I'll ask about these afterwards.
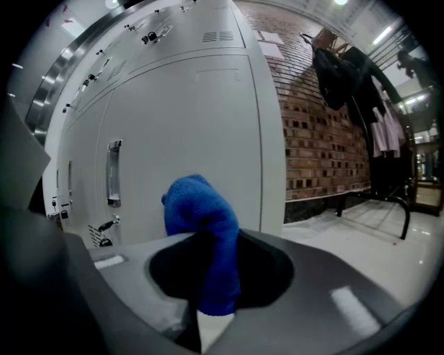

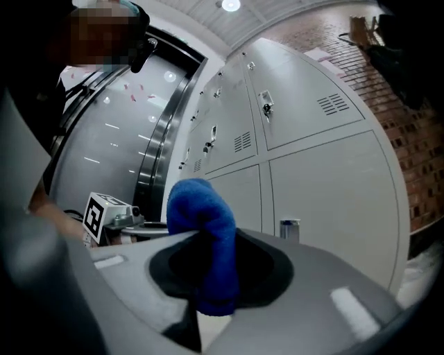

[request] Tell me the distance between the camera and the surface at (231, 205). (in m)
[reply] 0.310 metres
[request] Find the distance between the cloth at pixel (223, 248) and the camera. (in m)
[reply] 0.086 metres
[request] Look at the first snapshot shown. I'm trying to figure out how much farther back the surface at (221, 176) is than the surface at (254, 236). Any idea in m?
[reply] 0.036 metres
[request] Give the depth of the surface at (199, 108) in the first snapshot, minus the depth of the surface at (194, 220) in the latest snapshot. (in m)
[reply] 0.026 metres
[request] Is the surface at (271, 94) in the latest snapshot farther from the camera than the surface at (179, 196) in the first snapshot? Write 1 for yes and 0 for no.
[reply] 1
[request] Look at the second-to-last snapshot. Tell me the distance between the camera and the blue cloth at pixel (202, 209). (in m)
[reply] 0.088 metres
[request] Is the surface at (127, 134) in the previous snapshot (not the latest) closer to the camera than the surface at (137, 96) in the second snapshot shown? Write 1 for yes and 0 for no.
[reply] 1
